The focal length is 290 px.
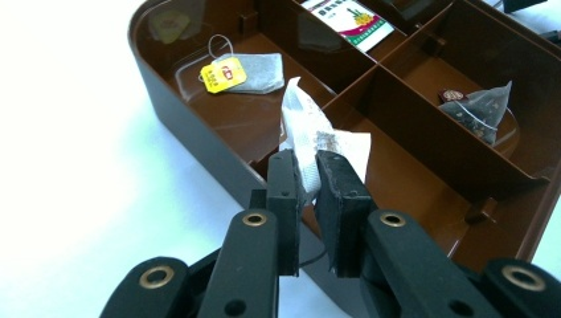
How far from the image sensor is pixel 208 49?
0.238 meters

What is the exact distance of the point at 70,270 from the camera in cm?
15.8

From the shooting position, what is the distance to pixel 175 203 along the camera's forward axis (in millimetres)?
185

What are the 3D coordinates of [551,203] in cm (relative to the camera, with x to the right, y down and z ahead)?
(14.4, 2.4, 15.1)

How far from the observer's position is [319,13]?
0.271 meters

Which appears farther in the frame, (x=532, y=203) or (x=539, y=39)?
(x=539, y=39)

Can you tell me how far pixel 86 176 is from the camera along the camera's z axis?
0.184 metres

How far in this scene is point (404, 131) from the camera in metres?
0.213

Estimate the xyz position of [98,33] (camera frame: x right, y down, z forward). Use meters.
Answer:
(-0.153, -0.106, 0.241)

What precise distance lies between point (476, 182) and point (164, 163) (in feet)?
0.700

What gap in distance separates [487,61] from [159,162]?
0.286 metres

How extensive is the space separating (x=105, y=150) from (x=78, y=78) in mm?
70

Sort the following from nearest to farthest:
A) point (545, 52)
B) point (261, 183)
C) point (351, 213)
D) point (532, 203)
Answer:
point (351, 213) < point (261, 183) < point (532, 203) < point (545, 52)

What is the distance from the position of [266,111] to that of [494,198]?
169 millimetres

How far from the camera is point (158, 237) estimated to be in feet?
0.569

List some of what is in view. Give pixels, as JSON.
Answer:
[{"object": "white tea sachet", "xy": [311, 137]}]

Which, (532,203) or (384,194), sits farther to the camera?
(384,194)

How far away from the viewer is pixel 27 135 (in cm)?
19.1
